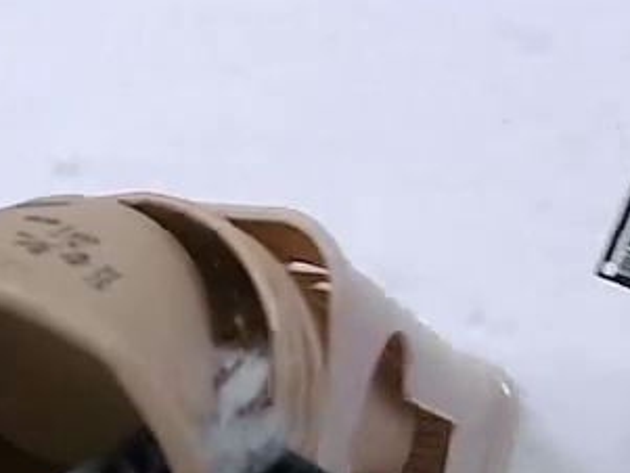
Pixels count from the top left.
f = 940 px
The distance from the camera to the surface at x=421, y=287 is 34.1 cm.
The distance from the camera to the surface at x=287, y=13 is 40.5 cm.
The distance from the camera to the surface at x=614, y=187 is 32.6 cm.
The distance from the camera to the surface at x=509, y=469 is 30.8 cm.
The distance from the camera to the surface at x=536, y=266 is 32.7 cm.
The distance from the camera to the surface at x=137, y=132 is 41.9 cm.
